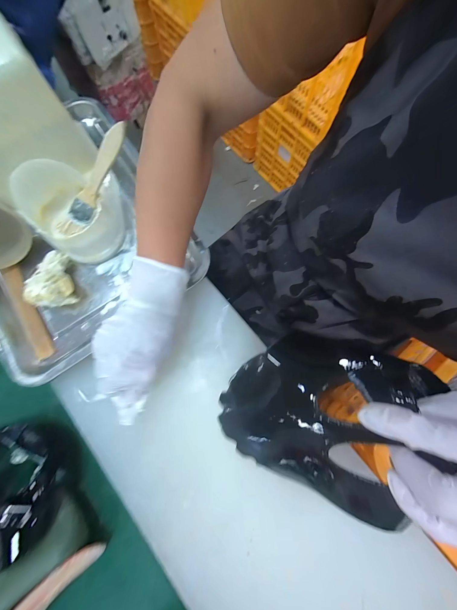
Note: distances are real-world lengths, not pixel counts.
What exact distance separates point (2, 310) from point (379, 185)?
1.468 feet

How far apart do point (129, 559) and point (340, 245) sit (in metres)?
0.492

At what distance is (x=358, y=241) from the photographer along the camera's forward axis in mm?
214

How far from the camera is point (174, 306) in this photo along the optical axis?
241 mm

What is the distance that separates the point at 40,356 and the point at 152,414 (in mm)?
165

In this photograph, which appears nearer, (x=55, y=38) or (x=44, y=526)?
(x=44, y=526)

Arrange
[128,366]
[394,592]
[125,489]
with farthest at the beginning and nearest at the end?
[394,592]
[125,489]
[128,366]

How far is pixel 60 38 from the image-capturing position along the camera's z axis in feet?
2.353

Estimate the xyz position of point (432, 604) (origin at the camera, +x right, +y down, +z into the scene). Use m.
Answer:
(0.252, 0.369, 0.272)

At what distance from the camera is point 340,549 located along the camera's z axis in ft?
1.019

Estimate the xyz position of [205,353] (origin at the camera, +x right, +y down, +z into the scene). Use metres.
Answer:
(-0.031, 0.065, 0.294)

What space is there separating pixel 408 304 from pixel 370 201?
0.105m

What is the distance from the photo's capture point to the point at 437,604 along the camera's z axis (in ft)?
0.894

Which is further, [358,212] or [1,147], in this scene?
[1,147]

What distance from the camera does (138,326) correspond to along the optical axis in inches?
8.98

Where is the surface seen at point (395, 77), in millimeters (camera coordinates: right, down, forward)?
(107, -145, 141)

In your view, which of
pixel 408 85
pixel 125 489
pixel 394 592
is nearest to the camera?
pixel 408 85

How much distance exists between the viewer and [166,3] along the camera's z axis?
104.3cm

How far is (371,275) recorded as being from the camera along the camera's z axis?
22.8cm

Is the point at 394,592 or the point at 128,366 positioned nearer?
the point at 128,366

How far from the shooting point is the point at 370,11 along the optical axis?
0.438 ft

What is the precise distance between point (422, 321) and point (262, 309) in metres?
0.266

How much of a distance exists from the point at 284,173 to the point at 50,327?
47.12 inches
